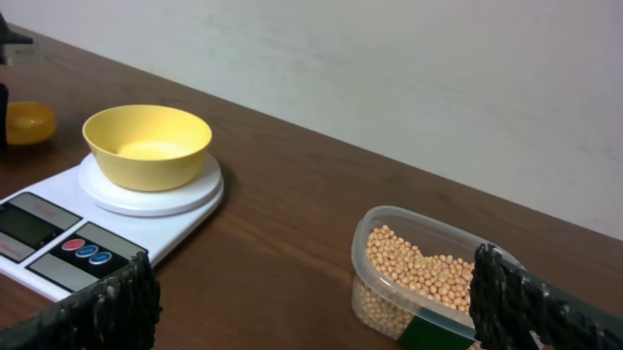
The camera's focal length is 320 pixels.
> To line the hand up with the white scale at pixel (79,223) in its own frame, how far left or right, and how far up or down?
The alignment correction needed for the white scale at pixel (79,223) in the gripper's frame is 21 centimetres to the left and 9 centimetres down.
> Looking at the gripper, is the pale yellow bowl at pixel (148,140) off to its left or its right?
I'd say left.
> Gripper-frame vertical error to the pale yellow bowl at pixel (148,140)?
The gripper's vertical error to the pale yellow bowl at pixel (148,140), expressed in its own frame, is 4 centimetres down.
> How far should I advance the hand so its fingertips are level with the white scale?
About 16 centimetres along the axis.
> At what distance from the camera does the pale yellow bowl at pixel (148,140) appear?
The pale yellow bowl at pixel (148,140) sits about 36 centimetres away.
